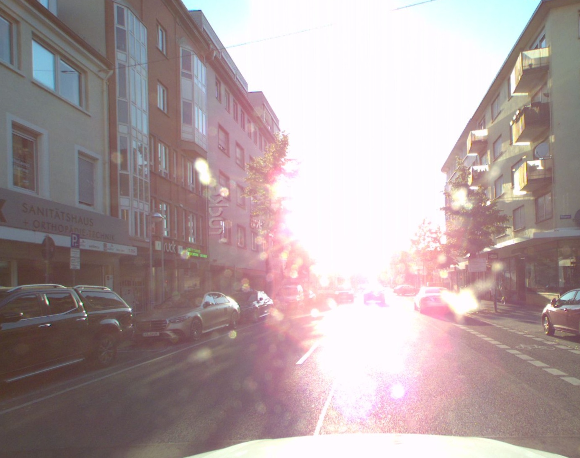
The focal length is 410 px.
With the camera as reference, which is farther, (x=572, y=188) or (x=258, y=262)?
(x=258, y=262)

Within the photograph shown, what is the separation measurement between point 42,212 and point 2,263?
6.08 ft

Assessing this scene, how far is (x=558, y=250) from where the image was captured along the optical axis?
19319 millimetres

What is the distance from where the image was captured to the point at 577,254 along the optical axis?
746 inches

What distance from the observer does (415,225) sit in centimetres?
4410

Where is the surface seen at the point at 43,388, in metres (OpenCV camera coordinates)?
(-4.02, 2.68, 7.38)

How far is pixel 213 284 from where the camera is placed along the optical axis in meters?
27.0

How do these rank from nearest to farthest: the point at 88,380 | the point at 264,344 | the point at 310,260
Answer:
the point at 88,380 → the point at 264,344 → the point at 310,260

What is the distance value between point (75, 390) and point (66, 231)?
7.01 metres

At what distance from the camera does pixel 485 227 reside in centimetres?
2139

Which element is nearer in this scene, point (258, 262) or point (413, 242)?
point (258, 262)

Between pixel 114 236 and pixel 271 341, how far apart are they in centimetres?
705

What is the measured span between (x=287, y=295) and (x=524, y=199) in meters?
17.0

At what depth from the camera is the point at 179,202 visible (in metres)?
22.6

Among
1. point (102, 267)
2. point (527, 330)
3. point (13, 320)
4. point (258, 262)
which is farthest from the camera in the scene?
point (258, 262)

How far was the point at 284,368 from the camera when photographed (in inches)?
285

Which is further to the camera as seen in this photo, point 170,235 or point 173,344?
point 170,235

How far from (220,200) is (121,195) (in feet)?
28.2

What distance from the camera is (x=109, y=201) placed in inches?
675

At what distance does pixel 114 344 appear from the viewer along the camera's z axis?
9520mm

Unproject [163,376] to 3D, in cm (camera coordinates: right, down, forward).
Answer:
(-220, 264, 751)

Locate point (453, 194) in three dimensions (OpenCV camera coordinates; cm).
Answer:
(975, -205, 2310)

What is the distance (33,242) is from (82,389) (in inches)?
240
